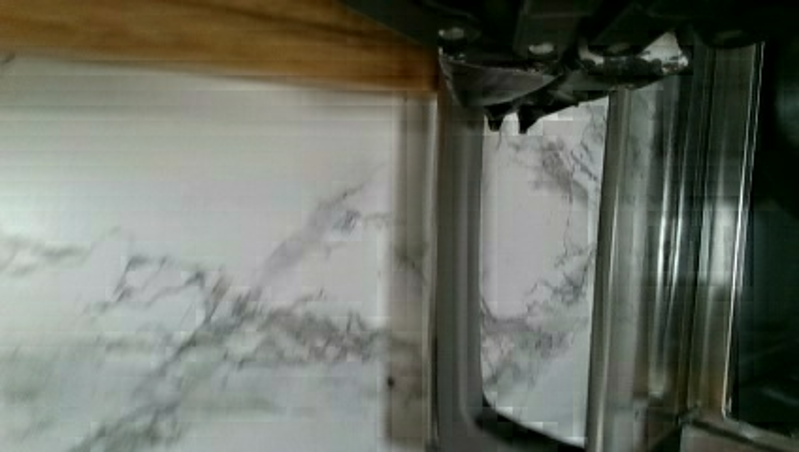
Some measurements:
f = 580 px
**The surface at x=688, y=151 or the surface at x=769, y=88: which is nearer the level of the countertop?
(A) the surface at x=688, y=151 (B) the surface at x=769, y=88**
(A)

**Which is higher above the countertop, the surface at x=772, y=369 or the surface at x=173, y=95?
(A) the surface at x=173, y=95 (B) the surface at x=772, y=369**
(B)

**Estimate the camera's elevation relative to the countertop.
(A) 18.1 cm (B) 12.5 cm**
(A)

